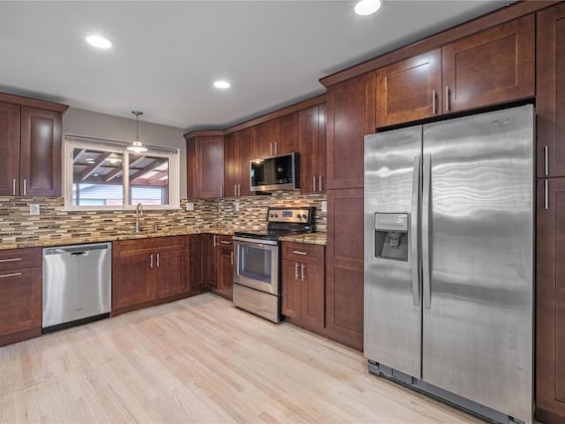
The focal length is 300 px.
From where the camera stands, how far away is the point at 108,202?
409cm

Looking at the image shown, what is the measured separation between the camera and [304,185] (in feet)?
11.4

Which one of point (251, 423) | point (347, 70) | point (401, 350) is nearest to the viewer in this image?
point (251, 423)

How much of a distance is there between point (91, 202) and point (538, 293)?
4.56 metres

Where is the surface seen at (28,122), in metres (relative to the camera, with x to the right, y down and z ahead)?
(-2.70, -0.94, 3.15)

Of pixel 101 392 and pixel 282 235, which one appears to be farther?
pixel 282 235

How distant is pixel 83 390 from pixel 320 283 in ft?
6.76

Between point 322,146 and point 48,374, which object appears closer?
point 48,374

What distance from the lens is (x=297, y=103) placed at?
3.56 meters

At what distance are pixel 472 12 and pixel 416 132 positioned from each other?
2.64 ft

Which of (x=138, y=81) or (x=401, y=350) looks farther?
(x=138, y=81)

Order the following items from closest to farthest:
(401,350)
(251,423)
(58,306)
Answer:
(251,423) → (401,350) → (58,306)

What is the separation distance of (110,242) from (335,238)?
8.55 feet

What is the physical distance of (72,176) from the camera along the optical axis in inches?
148

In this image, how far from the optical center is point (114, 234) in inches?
160

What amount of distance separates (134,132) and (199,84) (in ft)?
5.84

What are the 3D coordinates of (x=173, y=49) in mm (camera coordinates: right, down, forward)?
(-849, -1264, 2339)

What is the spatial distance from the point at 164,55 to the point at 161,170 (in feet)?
8.31

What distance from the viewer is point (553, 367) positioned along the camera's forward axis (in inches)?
69.5

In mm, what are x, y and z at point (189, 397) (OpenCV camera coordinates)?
(-637, 1268, 2060)

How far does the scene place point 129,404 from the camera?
6.48ft

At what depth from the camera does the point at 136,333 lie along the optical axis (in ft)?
10.1

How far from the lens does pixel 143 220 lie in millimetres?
4365
